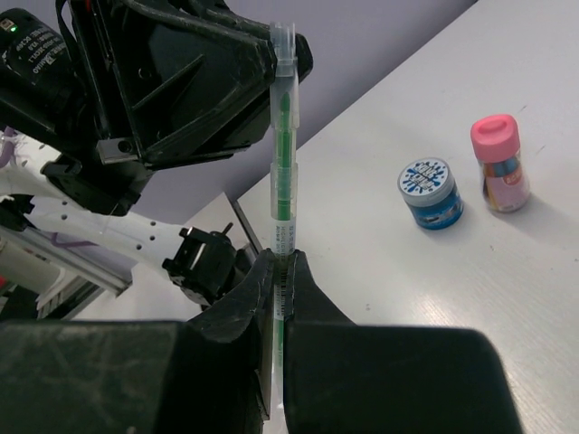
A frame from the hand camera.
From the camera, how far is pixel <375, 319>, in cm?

42.5 centimetres

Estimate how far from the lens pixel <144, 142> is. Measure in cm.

15.7 centimetres

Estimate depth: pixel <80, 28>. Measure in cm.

16.6 centimetres

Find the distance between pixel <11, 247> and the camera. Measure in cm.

88.6 centimetres

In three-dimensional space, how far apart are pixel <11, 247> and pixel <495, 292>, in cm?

106.4 centimetres

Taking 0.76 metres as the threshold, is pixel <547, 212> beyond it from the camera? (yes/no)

no

